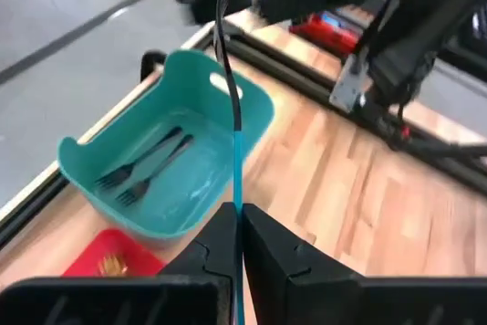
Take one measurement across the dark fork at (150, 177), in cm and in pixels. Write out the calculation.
Real size ~ 15.6 cm
Edge pixels: (121, 204), (191, 141)
Size in pixels = sqrt((191 - 121)**2 + (204 - 141)**2) = 94 px
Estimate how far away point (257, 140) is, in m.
0.39
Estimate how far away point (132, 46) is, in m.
1.82
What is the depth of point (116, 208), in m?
0.42
